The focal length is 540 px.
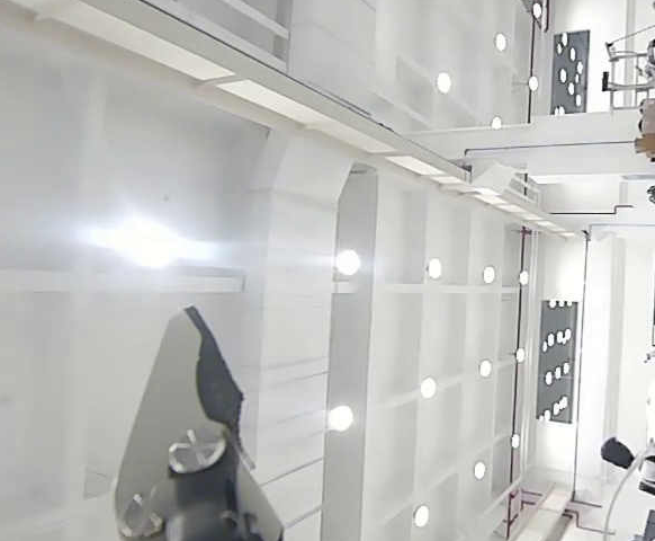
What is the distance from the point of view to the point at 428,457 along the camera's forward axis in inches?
240.14

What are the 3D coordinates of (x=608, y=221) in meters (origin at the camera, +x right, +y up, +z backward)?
(3.763, 0.693, -6.598)

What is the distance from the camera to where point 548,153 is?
605.4 cm

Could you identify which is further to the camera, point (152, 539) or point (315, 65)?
point (315, 65)

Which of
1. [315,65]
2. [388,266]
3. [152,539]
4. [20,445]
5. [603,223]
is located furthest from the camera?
[603,223]

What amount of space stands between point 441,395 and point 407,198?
2391 mm

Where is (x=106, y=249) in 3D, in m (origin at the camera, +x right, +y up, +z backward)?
(-1.363, 0.142, -3.734)

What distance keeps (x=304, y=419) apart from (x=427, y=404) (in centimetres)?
189.7

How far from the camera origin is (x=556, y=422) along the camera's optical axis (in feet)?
23.479

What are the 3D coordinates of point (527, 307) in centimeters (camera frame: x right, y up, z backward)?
(290.6, -50.1, -739.1)

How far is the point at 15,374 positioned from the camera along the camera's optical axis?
3471 mm

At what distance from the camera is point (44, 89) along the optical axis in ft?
11.604

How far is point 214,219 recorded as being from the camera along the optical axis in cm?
442.9

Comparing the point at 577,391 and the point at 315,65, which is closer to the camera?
the point at 315,65

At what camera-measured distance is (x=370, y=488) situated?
17.141 feet

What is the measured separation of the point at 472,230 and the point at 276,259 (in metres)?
3.167

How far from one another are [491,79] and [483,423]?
459.4 cm

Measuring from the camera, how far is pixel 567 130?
19.880 ft

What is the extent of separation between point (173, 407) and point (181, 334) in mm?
20

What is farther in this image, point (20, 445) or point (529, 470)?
point (529, 470)

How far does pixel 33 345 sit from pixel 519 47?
6.854 m

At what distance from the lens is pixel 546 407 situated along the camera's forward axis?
7.252 m

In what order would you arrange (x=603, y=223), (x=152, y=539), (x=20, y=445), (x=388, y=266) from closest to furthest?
(x=152, y=539) < (x=20, y=445) < (x=388, y=266) < (x=603, y=223)
